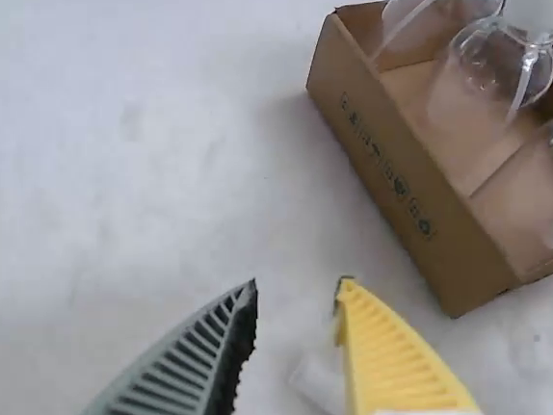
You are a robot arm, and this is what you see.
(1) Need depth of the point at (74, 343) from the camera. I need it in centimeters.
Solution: 16.9 centimeters
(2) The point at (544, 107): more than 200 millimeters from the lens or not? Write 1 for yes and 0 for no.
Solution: 1
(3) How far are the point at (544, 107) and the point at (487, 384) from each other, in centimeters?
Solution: 18.5 centimeters
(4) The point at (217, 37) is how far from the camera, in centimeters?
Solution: 26.2 centimeters
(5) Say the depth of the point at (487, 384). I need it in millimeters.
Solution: 187 millimeters
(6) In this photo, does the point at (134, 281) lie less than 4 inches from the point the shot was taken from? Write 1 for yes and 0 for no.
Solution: 0
